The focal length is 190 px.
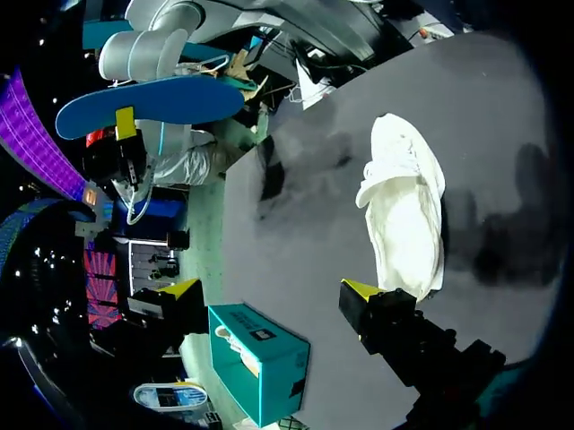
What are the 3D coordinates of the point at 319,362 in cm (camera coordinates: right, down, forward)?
(9.4, 35.4, 34.5)

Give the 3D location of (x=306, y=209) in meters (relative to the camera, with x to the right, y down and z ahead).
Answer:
(0.062, -0.013, 0.453)

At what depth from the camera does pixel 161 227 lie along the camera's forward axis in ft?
17.449

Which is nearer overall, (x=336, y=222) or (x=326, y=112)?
(x=336, y=222)

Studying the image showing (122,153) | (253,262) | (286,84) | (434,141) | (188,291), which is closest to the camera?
(188,291)

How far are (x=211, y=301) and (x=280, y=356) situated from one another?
3.472 metres

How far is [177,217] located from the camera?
536.1 centimetres

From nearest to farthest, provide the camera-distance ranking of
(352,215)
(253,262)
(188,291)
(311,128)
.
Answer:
(188,291)
(352,215)
(311,128)
(253,262)

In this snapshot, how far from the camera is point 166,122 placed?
0.196 m

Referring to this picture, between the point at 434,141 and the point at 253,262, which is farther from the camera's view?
the point at 253,262

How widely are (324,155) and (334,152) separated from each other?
2.8cm

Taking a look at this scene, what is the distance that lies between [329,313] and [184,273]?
5627 mm

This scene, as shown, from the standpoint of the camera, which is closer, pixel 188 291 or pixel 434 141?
pixel 188 291

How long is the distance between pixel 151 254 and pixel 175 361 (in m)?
4.104

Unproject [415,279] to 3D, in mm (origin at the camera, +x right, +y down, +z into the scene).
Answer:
(152, 74, 164)

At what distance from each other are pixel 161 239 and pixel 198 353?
368.7 centimetres

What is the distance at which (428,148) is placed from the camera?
20.5cm

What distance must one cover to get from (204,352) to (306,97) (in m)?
5.130

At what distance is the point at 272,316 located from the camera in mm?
516

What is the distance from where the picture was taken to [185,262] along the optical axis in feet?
15.936

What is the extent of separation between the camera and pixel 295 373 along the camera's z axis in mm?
341

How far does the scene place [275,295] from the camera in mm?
515

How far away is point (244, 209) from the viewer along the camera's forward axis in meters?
0.720
